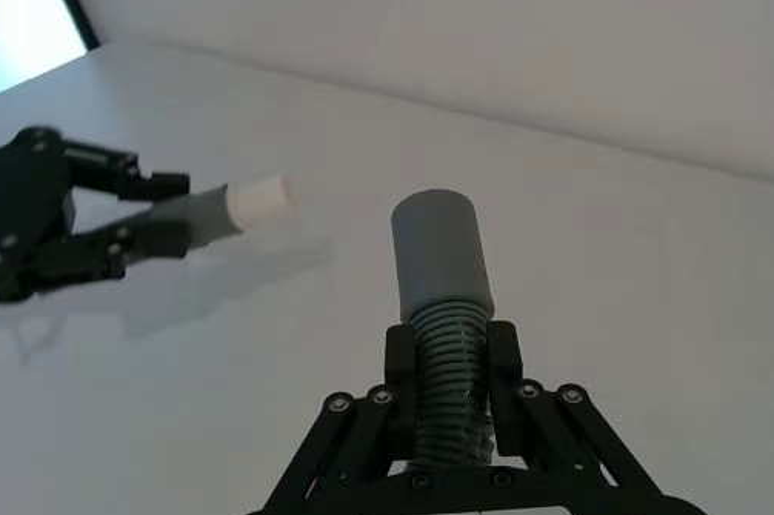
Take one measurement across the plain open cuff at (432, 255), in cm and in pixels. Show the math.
True size ≈ 2.5 cm
Opposite edges: (396, 259), (482, 251)
Size in the image = √((482 − 396)² + (259 − 251)²) = 86 px
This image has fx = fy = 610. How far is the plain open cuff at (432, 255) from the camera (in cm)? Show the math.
Depth = focal length × true size ÷ size in the image = 610 × 2.5 ÷ 86 = 17.7 cm
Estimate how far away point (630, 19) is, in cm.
42.5
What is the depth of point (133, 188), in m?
0.29
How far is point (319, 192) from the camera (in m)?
0.45
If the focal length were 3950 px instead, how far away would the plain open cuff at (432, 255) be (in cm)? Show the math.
Depth = focal length × true size ÷ size in the image = 3950 × 2.5 ÷ 86 = 114.8 cm
